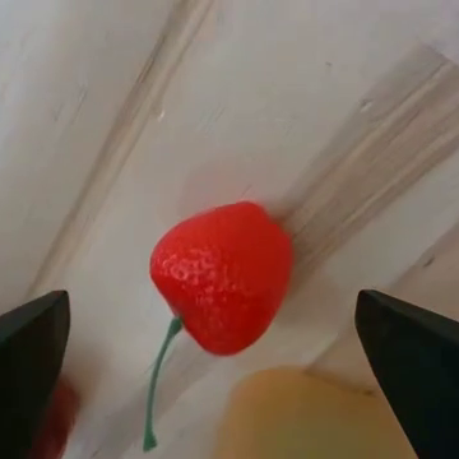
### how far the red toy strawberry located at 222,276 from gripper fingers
0.3 inches.

